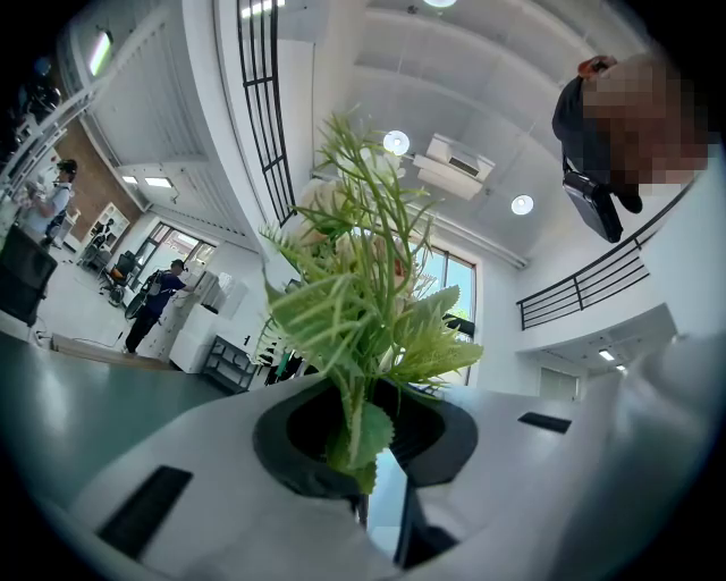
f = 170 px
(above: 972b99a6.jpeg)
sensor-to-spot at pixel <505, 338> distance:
11.1 feet
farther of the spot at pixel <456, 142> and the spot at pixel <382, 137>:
the spot at pixel <382, 137>
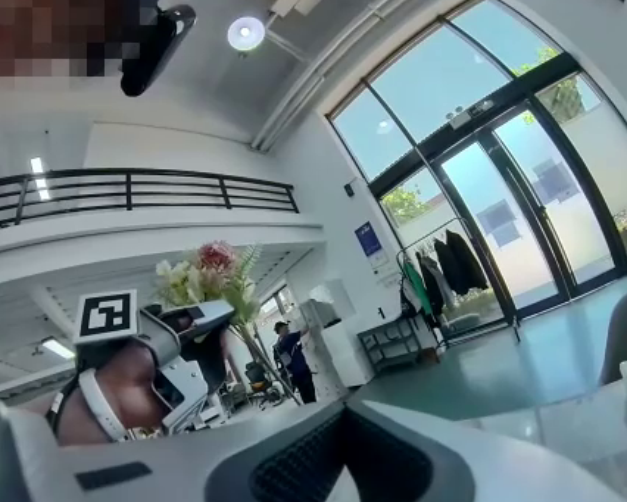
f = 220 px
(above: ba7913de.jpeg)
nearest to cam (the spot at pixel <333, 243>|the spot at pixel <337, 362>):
the spot at pixel <337, 362>
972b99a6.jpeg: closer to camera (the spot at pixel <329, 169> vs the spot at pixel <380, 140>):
the spot at pixel <380, 140>
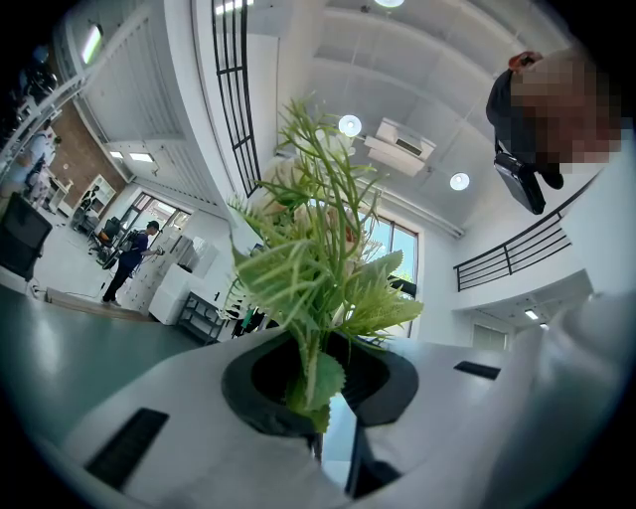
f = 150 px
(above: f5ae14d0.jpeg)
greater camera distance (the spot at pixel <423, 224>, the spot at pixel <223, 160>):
the spot at pixel <423, 224>
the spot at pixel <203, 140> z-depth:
4.6 feet
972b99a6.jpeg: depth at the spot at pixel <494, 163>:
8.9 feet
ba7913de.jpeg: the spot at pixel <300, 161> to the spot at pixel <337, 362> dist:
12.4 feet
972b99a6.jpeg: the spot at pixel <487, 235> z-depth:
14.2 feet
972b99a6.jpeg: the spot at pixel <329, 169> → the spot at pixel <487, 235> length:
15.9 feet
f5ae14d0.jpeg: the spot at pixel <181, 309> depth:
7.1 feet
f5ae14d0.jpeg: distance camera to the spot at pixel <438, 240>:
13.7 feet
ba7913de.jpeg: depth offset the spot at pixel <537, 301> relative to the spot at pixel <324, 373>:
-5.6 feet
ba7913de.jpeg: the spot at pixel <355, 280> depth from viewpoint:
11.7 feet
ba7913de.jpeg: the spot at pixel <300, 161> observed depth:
14.5 feet
